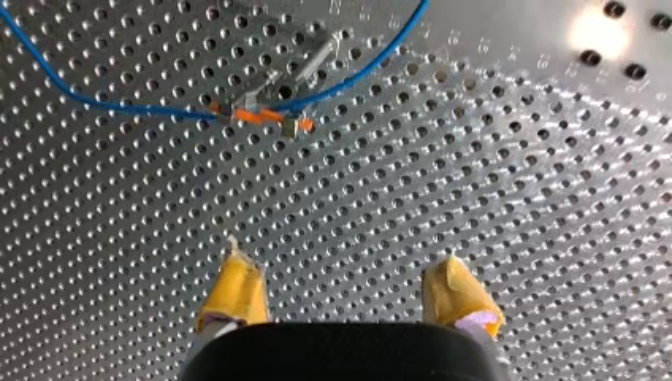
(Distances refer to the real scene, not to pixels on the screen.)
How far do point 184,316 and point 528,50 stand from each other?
37.5cm

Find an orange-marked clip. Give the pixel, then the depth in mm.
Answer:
(265,113), 184 mm

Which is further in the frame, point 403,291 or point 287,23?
point 403,291

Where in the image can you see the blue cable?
[119,108]

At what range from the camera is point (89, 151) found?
15.40 inches

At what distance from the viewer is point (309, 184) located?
1.232ft

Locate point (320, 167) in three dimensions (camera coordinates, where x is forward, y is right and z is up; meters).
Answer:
(0.367, -0.013, 0.028)

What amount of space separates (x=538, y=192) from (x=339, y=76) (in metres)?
0.168

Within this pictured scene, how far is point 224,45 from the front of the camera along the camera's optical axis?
334 mm

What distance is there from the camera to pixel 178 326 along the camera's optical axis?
1.529ft

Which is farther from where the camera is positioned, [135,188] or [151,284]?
[151,284]

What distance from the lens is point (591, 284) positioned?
383 millimetres

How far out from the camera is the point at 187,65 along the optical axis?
1.128 ft

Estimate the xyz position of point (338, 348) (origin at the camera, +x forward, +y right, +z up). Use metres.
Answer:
(0.083, 0.000, -0.025)

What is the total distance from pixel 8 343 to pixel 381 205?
43.8 cm

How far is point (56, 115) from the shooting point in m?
0.377

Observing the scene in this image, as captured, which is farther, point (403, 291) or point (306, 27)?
point (403, 291)

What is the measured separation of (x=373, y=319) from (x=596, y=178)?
215 mm

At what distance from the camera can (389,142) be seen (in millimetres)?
350
